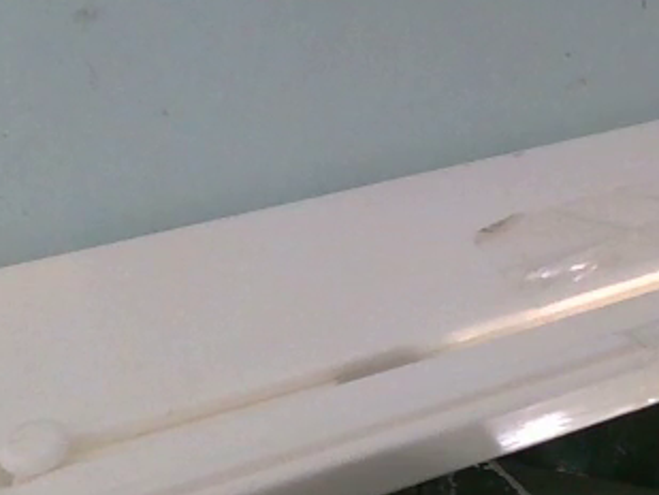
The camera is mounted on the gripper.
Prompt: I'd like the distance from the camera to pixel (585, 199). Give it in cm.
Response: 13.0 centimetres.

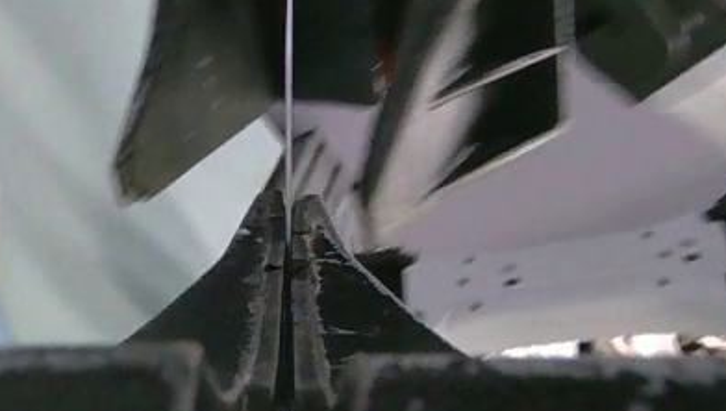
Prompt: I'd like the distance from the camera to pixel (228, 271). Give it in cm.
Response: 10.5 centimetres.

